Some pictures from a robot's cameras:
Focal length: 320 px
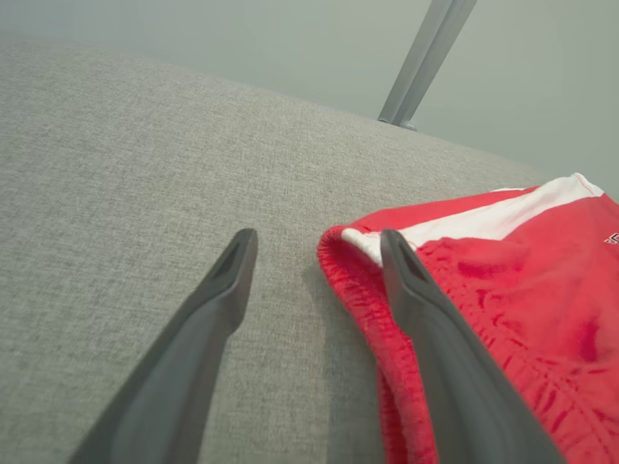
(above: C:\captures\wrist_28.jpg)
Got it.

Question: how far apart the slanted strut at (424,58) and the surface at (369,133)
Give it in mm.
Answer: 345 millimetres

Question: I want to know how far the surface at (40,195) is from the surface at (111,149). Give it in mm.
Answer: 41 millimetres

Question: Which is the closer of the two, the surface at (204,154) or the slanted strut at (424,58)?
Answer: The surface at (204,154)

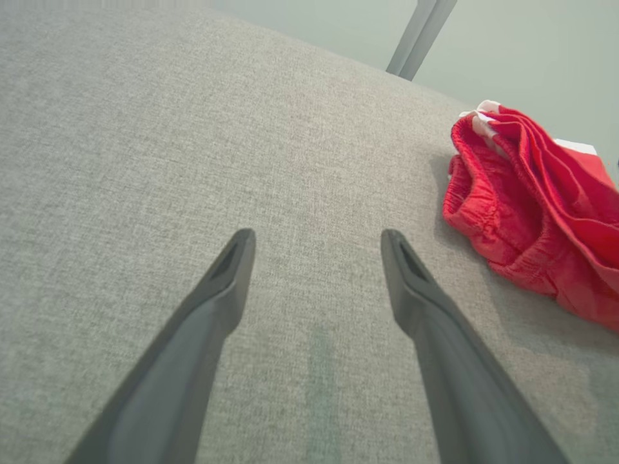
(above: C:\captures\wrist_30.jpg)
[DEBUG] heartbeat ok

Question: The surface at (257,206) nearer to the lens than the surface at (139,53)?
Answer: Yes

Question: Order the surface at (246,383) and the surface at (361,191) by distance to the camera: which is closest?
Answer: The surface at (246,383)

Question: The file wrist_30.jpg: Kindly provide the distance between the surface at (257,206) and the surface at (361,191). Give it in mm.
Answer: 67 millimetres

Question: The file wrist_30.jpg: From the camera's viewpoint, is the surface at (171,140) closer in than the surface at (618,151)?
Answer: Yes

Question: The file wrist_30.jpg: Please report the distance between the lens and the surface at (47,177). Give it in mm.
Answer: 134 millimetres

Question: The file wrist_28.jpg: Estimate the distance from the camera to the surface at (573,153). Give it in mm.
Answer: 624 millimetres

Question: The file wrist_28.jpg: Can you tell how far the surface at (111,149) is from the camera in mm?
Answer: 154 millimetres

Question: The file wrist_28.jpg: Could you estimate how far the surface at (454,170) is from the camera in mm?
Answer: 245 millimetres

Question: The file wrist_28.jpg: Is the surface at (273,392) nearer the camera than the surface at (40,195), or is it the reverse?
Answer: The surface at (273,392)

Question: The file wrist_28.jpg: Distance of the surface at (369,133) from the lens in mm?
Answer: 250 millimetres

